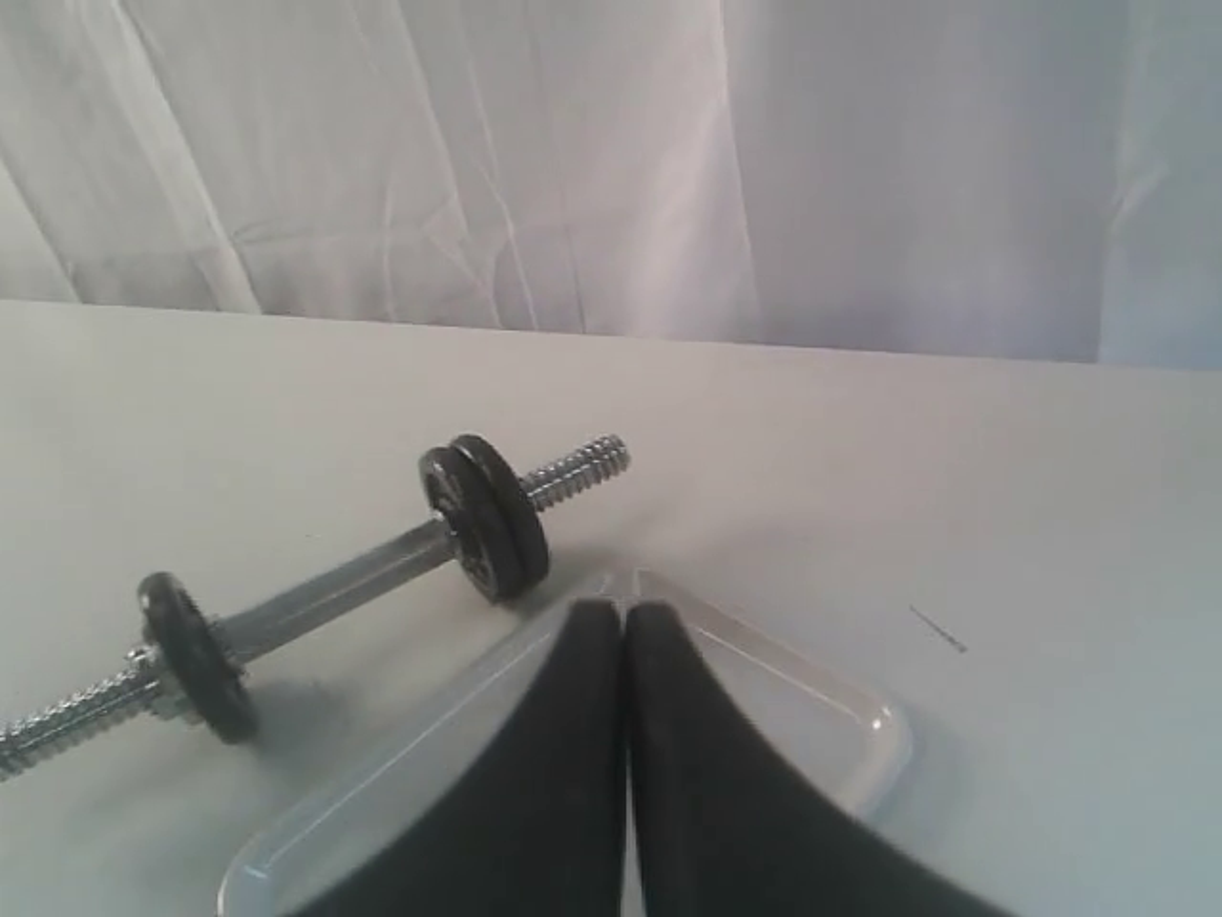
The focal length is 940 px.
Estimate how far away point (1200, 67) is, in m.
0.535
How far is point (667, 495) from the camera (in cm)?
59.3
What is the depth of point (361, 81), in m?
0.743
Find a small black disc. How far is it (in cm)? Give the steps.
Pixel: (210, 679)
Edge pixels: (143, 582), (249, 736)
Size in pixels = sqrt((249 - 143)**2 + (736 - 582)**2) = 187 px
True size ~ 8.5 cm
Depth = focal length * true size / size in pixels = 940 * 8.5 / 187 = 42.7 cm
